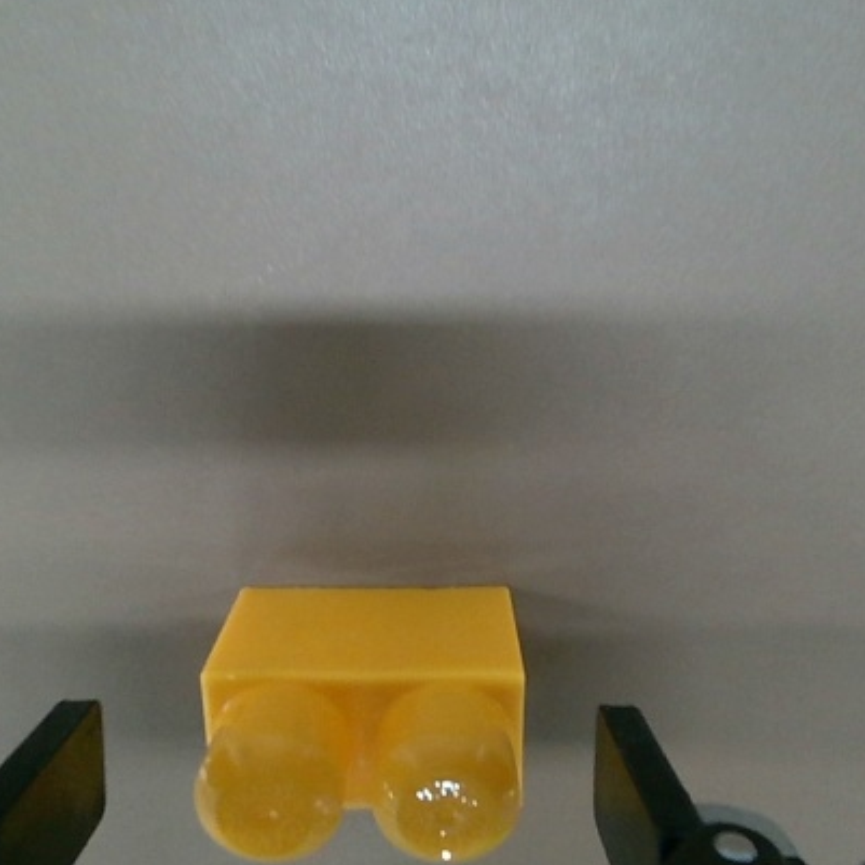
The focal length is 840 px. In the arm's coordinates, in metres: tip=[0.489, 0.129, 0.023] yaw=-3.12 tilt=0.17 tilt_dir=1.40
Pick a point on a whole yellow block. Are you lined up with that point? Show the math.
Whole yellow block: pixel (363, 721)
Spot straight below the gripper: (353, 724)
Offset right in the image ≈ 0.002 m
Offset up in the image ≈ 0.005 m
Image right, in the arm's axes = (cos(yaw), sin(yaw)) = (cos(-3.12), sin(-3.12)) = (-1.000, -0.022)
Image up, in the arm's axes = (-sin(yaw), cos(yaw)) = (0.022, -1.000)
Move = offset right * image right + offset up * image up = 0.002 * (-1.000, -0.022) + 0.005 * (0.022, -1.000) = (-0.002, -0.005) m
Target = tip + move = (0.489, 0.129) + (-0.002, -0.005) = (0.487, 0.124) m
Distance to move = sqrt((-0.002)^2 + (-0.005)^2) = 0.005 m
Lined up (within 0.02 m)? 0.005 < 0.02, so yes
